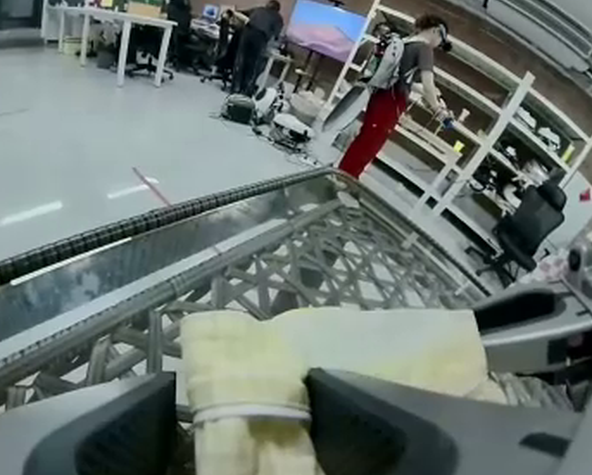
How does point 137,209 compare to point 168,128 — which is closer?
point 137,209

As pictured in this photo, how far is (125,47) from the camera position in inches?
75.85

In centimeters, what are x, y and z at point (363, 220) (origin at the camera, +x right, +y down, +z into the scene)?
(8.5, -2.2, 33.4)

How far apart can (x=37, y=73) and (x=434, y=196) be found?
4.920 m

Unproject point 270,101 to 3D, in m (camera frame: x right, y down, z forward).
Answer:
(-0.239, -1.519, 2.735)

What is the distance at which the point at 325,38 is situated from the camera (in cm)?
341.0

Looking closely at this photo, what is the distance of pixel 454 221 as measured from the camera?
3.360m

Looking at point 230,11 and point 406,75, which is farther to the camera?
point 230,11

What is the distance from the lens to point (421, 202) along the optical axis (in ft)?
8.047

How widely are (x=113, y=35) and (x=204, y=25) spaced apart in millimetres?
1905

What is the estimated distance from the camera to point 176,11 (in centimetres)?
280.8

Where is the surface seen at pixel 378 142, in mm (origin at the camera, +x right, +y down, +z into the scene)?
(638, -710, 1949)

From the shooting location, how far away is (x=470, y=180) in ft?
10.037

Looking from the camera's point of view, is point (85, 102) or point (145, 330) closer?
point (145, 330)

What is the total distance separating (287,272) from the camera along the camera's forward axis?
7.93 inches

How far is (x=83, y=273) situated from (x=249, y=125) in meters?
2.823

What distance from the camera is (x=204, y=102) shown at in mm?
2702

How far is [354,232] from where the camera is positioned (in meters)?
0.302

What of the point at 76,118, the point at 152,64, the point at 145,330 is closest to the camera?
the point at 145,330

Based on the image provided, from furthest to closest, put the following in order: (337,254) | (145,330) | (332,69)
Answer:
(332,69) > (337,254) > (145,330)

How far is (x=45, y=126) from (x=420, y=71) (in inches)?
101.91

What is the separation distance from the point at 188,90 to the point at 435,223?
339.6cm

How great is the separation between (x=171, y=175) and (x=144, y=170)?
165 mm
